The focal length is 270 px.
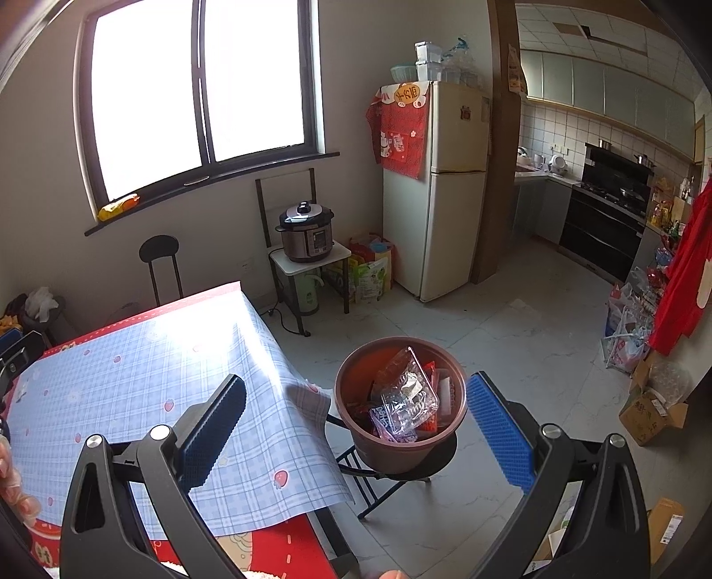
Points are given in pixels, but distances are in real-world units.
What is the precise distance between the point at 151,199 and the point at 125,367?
3.362 ft

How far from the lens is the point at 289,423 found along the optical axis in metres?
0.363

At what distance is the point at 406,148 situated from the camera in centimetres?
135.0

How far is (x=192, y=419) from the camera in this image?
0.075 metres

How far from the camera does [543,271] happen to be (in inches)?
82.38

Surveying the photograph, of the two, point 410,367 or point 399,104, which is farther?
point 399,104

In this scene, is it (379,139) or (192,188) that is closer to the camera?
(192,188)

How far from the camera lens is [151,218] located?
111.4 centimetres

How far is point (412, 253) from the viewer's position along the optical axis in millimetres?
1682

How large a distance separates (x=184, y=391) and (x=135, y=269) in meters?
1.194

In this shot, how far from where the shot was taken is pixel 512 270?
2.104 m

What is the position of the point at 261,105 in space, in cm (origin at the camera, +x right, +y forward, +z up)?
(-55.8, 127.8, 114.1)

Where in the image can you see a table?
(276,548)

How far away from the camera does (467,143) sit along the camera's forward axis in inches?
49.27

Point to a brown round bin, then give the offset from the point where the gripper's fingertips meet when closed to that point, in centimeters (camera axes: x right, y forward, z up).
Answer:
(400,450), offset (7.4, 26.4, -21.5)

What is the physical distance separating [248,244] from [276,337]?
0.589 meters

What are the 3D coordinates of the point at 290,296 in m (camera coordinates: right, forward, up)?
(-0.357, 1.505, -0.001)

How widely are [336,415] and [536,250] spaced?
8.370 feet

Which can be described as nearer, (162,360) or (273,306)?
(162,360)
